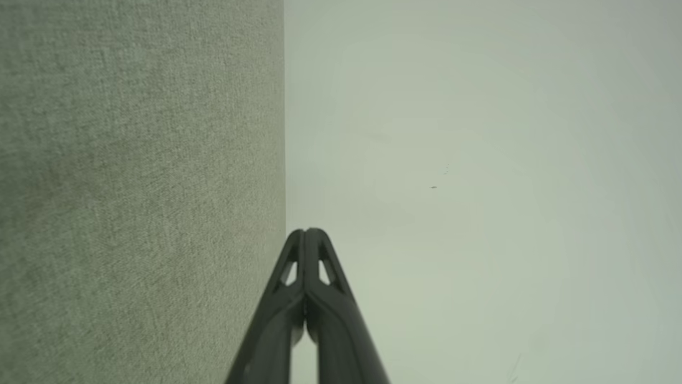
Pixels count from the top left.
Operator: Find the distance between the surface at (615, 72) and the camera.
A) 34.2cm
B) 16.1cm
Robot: A
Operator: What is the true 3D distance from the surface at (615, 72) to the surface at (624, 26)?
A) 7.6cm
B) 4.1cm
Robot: B
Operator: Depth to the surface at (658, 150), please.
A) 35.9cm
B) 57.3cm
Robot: A
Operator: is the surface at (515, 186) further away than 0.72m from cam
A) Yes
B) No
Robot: B
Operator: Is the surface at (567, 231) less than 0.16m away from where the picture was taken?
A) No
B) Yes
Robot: A
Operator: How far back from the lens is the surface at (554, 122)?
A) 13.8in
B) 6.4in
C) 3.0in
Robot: A
